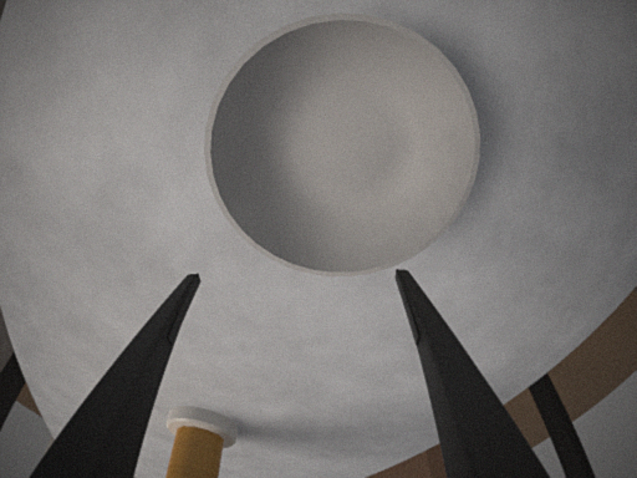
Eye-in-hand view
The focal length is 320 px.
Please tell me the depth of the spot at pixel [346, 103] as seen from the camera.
14.6 cm
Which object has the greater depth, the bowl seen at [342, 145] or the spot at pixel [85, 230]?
The spot at pixel [85, 230]
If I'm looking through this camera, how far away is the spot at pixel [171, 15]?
12.0 cm
